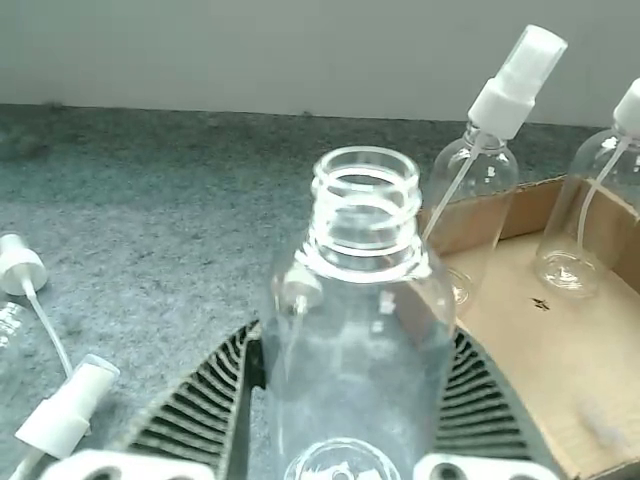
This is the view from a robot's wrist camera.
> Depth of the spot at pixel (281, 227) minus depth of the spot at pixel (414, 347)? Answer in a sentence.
The depth gap between the spot at pixel (414, 347) and the farther spot at pixel (281, 227) is 22.2 cm.
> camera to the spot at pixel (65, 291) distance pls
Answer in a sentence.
The camera is separated from the spot at pixel (65, 291) by 26.7 cm.
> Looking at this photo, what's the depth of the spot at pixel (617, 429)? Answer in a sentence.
Looking through the camera, the spot at pixel (617, 429) is about 21.2 cm away.
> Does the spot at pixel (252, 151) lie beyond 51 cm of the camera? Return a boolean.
False
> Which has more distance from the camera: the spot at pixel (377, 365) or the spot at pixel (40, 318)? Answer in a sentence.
Depth comparison of the spot at pixel (40, 318) and the spot at pixel (377, 365): the farther is the spot at pixel (40, 318).
